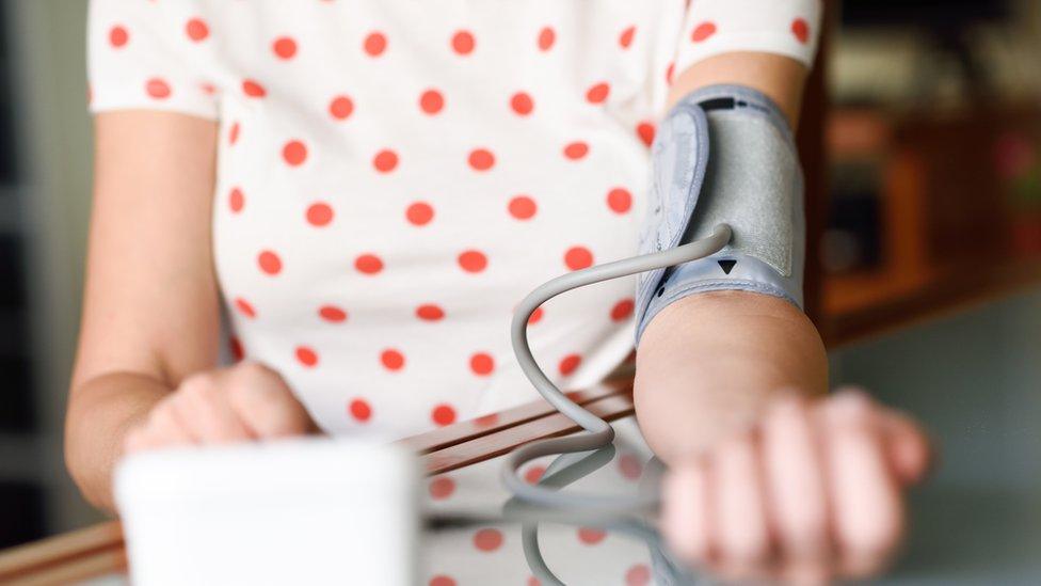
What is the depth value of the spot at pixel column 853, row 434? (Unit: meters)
0.635
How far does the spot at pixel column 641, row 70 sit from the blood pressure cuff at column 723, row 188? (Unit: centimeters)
26.3
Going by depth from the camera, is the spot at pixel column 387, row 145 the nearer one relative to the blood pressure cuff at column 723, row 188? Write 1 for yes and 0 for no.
0
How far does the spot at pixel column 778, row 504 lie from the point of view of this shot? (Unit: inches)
25.2
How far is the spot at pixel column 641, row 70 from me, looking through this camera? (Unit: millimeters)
1253
